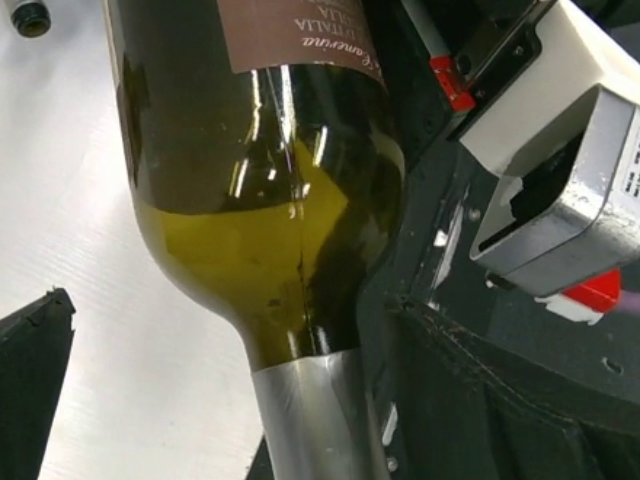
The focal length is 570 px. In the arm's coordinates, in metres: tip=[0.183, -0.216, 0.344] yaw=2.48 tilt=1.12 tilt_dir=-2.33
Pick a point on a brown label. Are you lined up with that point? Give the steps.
Brown label: at (290, 9)
Spot straight below the gripper: (229, 309)
Gap right in the picture ≈ 0.008 m
Gap up in the picture ≈ 0.063 m
Picture right, in the arm's axes = (cos(yaw), sin(yaw)) = (cos(2.48), sin(2.48)) = (-0.789, 0.614)
Picture up, in the arm's axes = (-sin(yaw), cos(yaw)) = (-0.614, -0.789)
Move = gap right × picture right + gap up × picture up = 0.008 × (-0.789, 0.614) + 0.063 × (-0.614, -0.789) = (-0.045, -0.045) m
Goal = tip + move = (0.183, -0.216) + (-0.045, -0.045) = (0.138, -0.261) m
Length of the move = √((-0.045)² + (-0.045)²) = 0.064 m
Lined up (within 0.02 m)? 0.064 ≥ 0.02, so no
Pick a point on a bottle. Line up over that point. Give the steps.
Bottle: at (268, 166)
Spot straight below the gripper: (229, 309)
Gap right in the picture ≈ 0.003 m
Gap up in the picture ≈ 0.026 m
Picture right, in the arm's axes = (cos(yaw), sin(yaw)) = (cos(2.48), sin(2.48)) = (-0.789, 0.614)
Picture up, in the arm's axes = (-sin(yaw), cos(yaw)) = (-0.614, -0.789)
Move = gap right × picture right + gap up × picture up = 0.003 × (-0.789, 0.614) + 0.026 × (-0.614, -0.789) = (-0.018, -0.019) m
Goal = tip + move = (0.183, -0.216) + (-0.018, -0.019) = (0.165, -0.235) m
Length of the move = √((-0.018)² + (-0.019)²) = 0.026 m
Lined up to begin with (within 0.02 m)? 0.026 ≥ 0.02, so no
